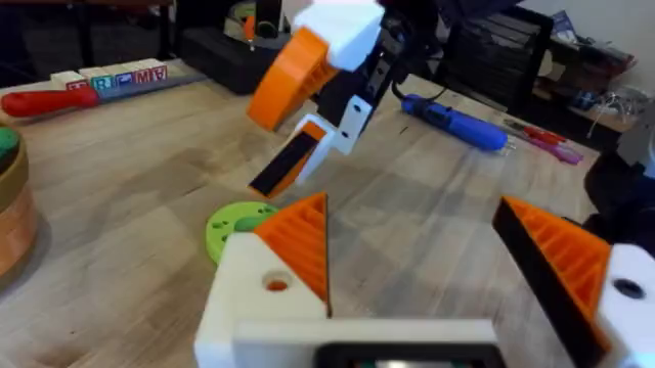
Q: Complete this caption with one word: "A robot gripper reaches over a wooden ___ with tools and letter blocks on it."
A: table
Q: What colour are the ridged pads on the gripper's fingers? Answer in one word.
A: orange
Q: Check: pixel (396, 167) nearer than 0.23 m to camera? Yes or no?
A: No.
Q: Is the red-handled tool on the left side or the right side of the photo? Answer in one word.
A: left
